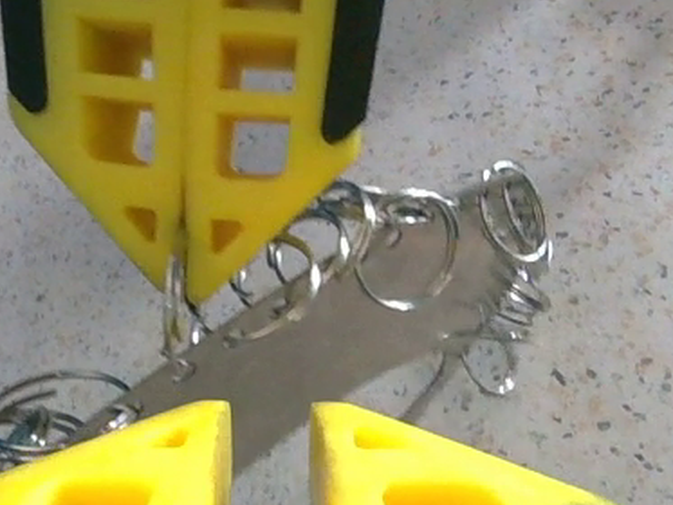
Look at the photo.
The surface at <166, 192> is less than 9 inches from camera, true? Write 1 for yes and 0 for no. 1
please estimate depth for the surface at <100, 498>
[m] About 0.073 metres from the camera.
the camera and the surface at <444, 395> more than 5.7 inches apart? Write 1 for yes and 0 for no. 1
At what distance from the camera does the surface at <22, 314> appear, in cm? The surface at <22, 314> sits about 29.8 centimetres away.
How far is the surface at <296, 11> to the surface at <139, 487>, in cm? They're about 6.5 centimetres apart.
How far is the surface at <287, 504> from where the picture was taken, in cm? The surface at <287, 504> sits about 23.1 centimetres away.
